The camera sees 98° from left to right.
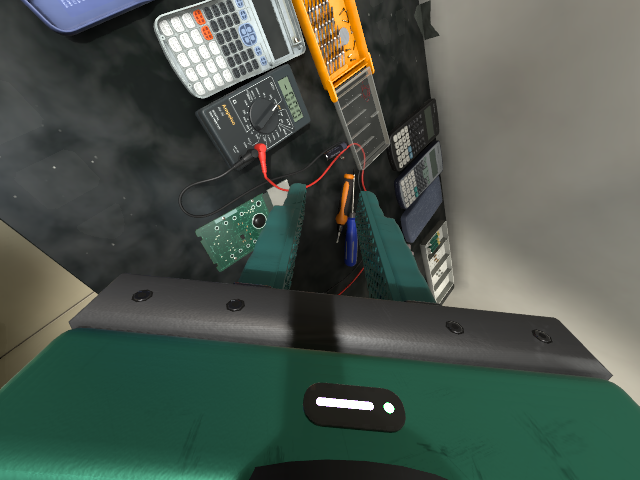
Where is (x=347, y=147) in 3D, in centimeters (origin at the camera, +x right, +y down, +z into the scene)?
(4.3, -14.3, 42.8)

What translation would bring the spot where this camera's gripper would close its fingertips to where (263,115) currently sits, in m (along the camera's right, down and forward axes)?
(-0.070, -0.108, 0.097)

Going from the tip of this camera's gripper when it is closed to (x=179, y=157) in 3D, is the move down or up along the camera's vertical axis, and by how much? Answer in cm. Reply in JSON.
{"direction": "up", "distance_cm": 5.8}

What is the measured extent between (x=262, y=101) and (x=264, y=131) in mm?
31

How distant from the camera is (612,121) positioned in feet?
1.29

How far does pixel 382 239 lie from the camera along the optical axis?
137 mm

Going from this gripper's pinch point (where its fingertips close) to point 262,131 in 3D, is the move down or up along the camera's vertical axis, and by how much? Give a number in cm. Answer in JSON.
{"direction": "up", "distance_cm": 9.4}

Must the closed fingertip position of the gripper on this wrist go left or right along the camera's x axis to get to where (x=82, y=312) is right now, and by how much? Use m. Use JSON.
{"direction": "left", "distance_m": 0.064}

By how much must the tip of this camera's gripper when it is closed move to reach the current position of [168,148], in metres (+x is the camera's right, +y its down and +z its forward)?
(-0.161, -0.064, 0.072)

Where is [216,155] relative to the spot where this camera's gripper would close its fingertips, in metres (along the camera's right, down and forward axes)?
(-0.124, -0.067, 0.104)

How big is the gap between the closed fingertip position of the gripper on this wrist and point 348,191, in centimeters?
23.9

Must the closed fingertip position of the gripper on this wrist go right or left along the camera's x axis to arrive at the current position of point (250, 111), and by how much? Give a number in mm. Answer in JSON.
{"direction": "left", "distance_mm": 83}

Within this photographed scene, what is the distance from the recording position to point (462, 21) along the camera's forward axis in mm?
438

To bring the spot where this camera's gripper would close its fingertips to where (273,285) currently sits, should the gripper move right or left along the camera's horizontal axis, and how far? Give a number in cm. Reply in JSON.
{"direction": "left", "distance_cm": 2.5}

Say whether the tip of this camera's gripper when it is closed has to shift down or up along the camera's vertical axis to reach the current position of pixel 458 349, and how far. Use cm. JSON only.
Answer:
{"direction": "down", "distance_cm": 5.5}

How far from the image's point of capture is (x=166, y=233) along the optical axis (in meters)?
0.30

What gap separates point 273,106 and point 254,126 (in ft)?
0.10

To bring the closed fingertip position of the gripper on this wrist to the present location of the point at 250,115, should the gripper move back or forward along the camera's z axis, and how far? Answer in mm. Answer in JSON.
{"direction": "forward", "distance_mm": 91}

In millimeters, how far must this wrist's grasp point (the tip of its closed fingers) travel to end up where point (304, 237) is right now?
221

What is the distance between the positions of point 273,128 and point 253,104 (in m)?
0.03
